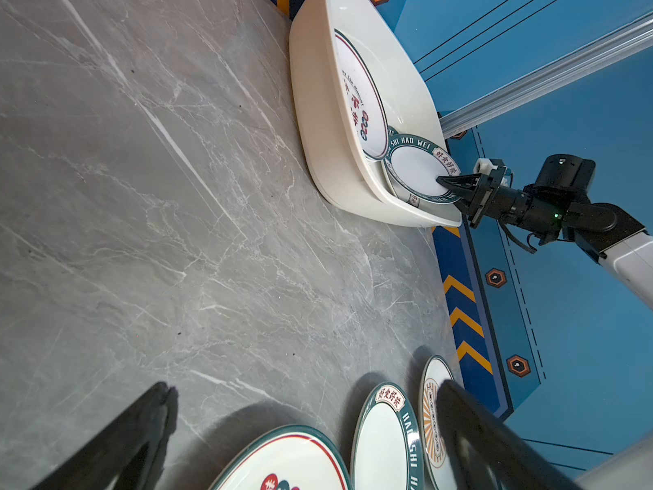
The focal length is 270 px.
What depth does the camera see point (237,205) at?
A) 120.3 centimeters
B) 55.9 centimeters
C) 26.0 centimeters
C
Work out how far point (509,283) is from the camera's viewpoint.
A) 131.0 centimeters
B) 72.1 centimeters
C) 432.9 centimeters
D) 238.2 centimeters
B
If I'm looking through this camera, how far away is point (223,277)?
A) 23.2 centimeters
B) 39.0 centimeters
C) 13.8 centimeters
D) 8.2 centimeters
A
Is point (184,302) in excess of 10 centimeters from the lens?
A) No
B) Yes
B
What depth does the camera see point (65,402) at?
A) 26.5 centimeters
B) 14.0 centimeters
B
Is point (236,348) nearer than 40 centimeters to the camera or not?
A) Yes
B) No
A
